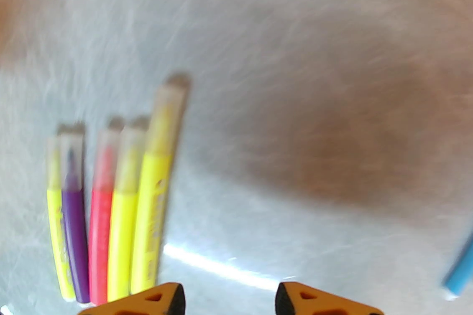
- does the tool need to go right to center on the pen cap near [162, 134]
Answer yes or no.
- No
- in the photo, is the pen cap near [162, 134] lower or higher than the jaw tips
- Higher
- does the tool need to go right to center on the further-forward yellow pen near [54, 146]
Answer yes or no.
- No
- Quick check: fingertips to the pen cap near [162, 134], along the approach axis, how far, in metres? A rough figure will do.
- About 0.08 metres
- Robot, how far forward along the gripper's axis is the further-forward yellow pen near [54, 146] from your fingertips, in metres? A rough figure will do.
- About 0.09 metres
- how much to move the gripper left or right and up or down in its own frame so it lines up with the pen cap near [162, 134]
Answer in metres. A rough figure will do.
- 0.04 metres left; 0.02 metres up
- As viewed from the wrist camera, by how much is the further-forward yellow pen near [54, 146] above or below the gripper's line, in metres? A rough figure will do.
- 0.01 metres up
